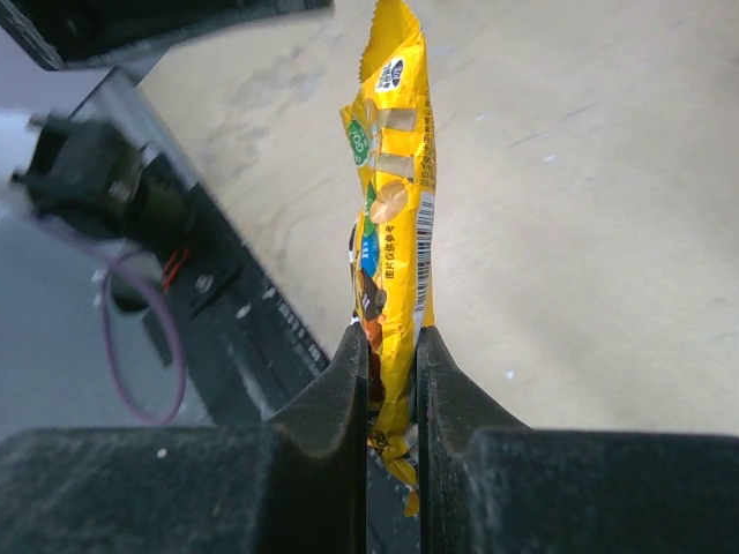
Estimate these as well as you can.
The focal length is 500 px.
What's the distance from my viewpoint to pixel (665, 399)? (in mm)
Looks like 292 mm.
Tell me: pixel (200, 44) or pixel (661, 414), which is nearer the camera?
The closer one is pixel (661, 414).
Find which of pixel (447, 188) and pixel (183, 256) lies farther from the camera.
Pixel (183, 256), it's more distant.
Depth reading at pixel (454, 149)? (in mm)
It's roughly 412 mm from the lens.
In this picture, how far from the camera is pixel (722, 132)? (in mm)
It's 322 mm away.
